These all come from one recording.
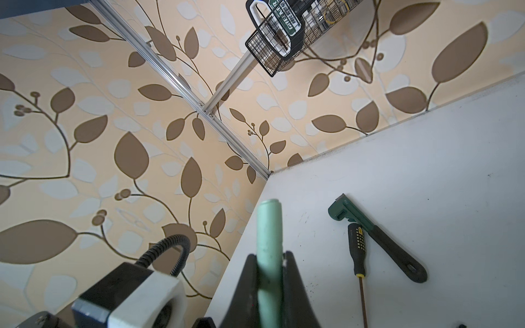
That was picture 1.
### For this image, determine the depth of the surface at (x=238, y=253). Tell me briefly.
Roughly 64.9 cm.

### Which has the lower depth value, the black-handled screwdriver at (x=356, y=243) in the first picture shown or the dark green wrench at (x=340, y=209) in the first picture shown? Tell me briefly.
the black-handled screwdriver

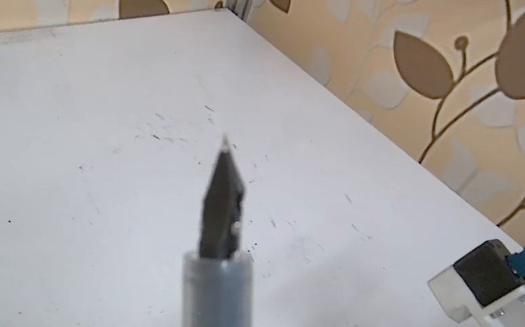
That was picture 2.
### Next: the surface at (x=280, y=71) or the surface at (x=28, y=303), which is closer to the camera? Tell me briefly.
Should be the surface at (x=28, y=303).

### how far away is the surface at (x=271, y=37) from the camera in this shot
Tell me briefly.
Roughly 85.0 cm.

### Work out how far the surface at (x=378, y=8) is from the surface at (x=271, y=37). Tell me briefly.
I get 19.9 cm.

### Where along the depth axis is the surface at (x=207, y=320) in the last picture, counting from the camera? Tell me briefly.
5.9 cm from the camera.

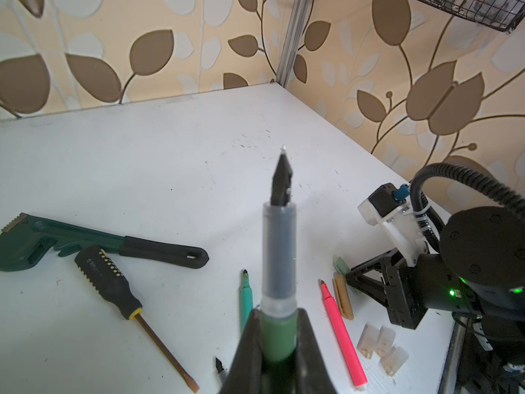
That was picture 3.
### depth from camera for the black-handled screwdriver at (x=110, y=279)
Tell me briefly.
It's 25.0 cm away.

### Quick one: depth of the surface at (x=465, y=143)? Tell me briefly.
Close to 48.8 cm.

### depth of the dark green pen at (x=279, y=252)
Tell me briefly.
The depth is 6.2 cm.

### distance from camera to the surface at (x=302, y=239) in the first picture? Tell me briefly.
I'd estimate 49.0 cm.

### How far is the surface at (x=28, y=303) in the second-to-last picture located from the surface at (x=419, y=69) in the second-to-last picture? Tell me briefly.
About 59.5 cm, straight-line.

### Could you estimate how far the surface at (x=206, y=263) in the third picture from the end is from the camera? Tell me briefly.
Its depth is about 67.7 cm.

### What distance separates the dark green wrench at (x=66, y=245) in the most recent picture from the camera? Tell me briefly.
Depth: 27.0 cm.

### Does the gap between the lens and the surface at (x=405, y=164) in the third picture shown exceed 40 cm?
yes

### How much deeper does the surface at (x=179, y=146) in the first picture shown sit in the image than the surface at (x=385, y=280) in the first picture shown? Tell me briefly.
Approximately 42.8 cm.

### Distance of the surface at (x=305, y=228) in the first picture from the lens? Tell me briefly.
Close to 50.6 cm.

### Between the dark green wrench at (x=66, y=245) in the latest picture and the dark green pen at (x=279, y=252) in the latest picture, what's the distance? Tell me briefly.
They're about 31.2 cm apart.

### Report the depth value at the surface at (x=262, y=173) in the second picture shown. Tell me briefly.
It's about 50.8 cm away.

